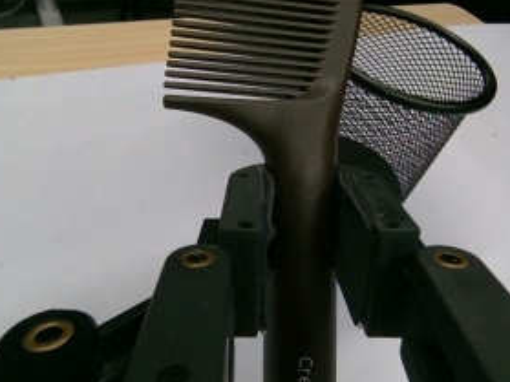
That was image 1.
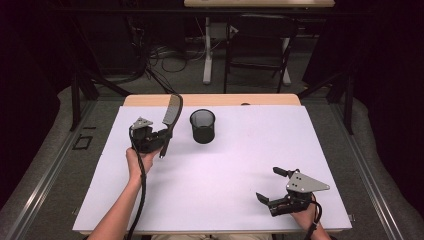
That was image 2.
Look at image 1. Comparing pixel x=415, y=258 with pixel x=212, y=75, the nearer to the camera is pixel x=415, y=258.
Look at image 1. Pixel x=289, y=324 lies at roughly 9.2 cm from the camera.
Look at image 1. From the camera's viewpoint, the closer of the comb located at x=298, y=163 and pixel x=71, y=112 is the comb located at x=298, y=163.
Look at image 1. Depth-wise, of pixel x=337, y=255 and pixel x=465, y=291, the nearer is pixel x=465, y=291.
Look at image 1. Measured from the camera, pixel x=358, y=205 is 8.5 cm away.
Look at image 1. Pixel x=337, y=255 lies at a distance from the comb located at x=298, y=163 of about 2.5 cm.
